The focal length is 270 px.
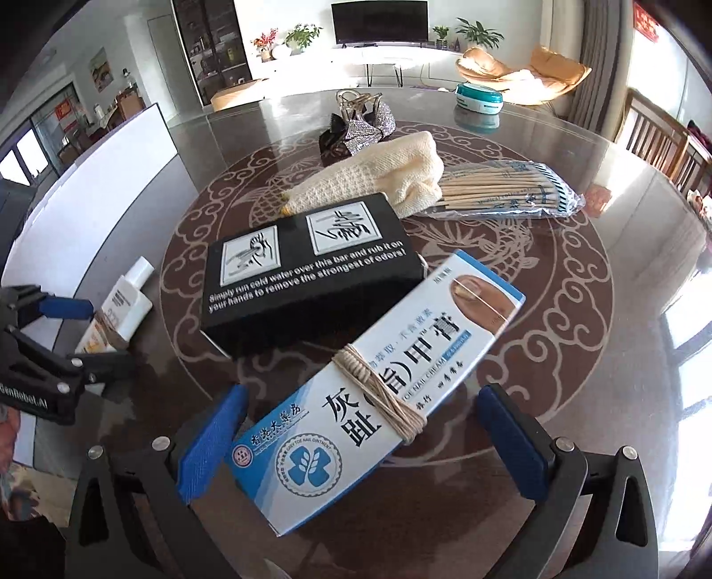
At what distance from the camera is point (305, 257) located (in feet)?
0.369

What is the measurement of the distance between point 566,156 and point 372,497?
1.250 feet

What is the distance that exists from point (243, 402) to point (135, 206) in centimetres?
29.5

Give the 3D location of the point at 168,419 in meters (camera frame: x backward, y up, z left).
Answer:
(-0.108, -0.059, 0.100)

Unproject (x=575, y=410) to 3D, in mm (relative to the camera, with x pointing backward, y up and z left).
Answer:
(-97, -52, -106)

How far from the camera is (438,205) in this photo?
0.163 meters

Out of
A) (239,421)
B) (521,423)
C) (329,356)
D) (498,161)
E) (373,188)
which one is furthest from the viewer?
(498,161)

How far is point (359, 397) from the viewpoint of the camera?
0.297 feet

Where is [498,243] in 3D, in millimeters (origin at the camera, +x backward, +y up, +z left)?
(-154, 40, -87)

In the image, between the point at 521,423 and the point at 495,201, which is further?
the point at 495,201

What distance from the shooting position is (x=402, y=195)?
5.72 inches

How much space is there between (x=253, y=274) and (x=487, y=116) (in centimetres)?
36.6

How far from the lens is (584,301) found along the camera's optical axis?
127 millimetres

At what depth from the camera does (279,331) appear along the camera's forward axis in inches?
4.54

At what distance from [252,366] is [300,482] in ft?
0.209

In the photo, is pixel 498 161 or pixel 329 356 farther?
pixel 498 161

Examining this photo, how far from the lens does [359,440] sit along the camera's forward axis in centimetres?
8.3

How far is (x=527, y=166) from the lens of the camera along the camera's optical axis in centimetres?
16.2

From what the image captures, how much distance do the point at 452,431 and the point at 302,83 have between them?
304.8 centimetres

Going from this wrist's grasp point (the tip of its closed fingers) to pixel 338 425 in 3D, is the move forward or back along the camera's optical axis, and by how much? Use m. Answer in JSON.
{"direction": "back", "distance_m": 0.043}

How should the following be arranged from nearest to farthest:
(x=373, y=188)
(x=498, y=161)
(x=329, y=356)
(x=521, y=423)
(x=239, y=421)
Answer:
(x=521, y=423) < (x=239, y=421) < (x=329, y=356) < (x=373, y=188) < (x=498, y=161)

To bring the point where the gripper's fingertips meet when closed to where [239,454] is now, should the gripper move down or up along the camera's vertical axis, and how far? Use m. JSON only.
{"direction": "down", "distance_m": 0.018}

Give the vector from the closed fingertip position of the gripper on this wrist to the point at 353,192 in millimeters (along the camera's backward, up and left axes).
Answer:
(-18, 102, 5)

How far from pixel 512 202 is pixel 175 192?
0.316m

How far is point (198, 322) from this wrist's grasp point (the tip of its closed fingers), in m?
0.098

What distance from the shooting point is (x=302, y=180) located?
202mm

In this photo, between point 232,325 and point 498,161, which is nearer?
point 232,325
